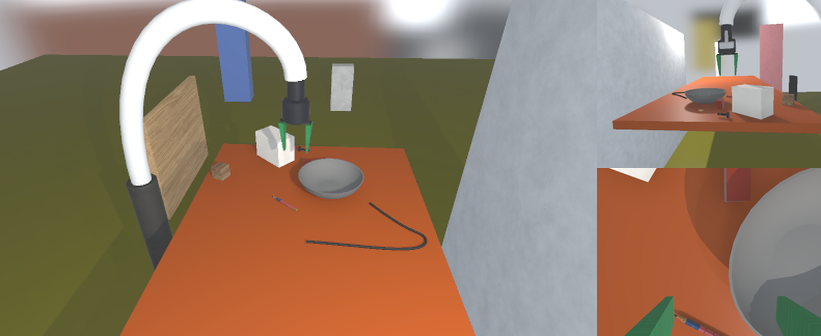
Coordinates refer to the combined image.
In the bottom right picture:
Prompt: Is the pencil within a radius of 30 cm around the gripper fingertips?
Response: yes

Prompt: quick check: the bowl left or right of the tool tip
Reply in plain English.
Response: To bring the tool in line with the bowl, nudge it right.

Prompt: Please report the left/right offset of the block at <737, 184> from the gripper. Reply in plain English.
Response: Laterally, the block at <737, 184> lies away from the gripper tips by 1.7 cm to the right.

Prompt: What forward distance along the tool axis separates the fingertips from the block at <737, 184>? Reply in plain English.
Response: Depth-wise, along the approach, the block at <737, 184> lies in front of the fingers by 8.6 cm.

